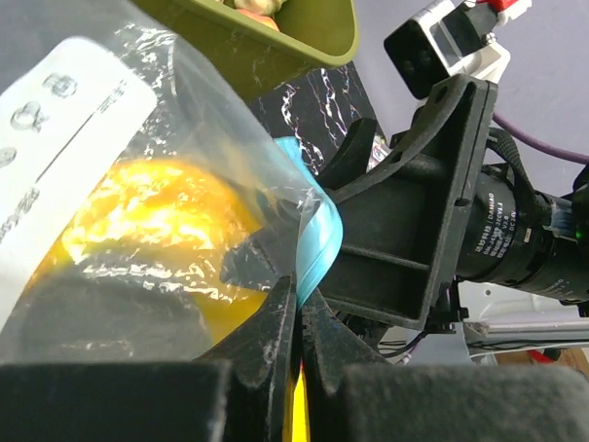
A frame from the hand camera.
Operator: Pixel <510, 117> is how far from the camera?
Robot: about 698 millimetres
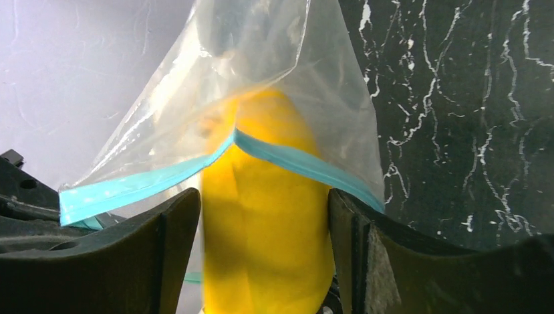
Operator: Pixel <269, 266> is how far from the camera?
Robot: about 136 millimetres
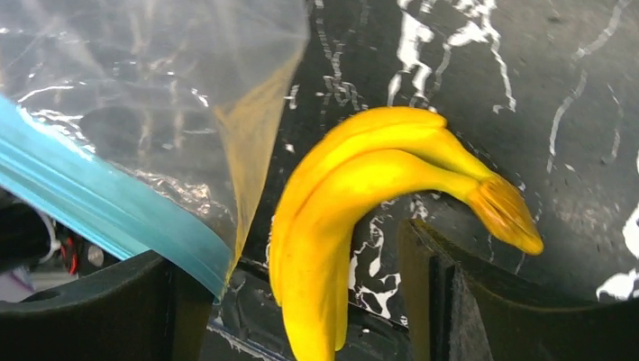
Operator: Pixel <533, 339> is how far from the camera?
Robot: about 49 millimetres
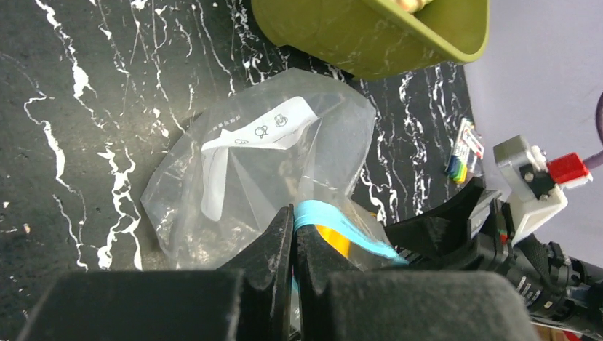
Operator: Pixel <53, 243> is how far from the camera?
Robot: about 262 millimetres
